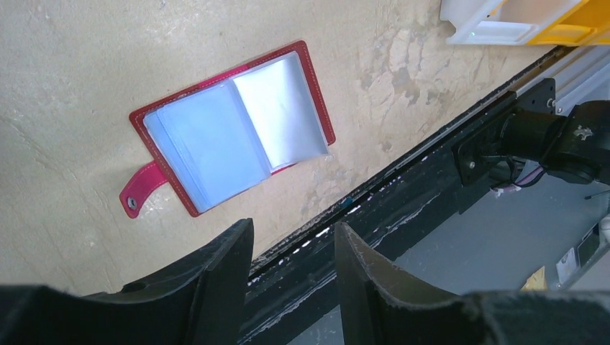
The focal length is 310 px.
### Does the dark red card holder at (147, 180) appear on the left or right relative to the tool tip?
Left, judging by the image.

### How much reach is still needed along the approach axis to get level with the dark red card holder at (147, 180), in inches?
3.2 in or so.

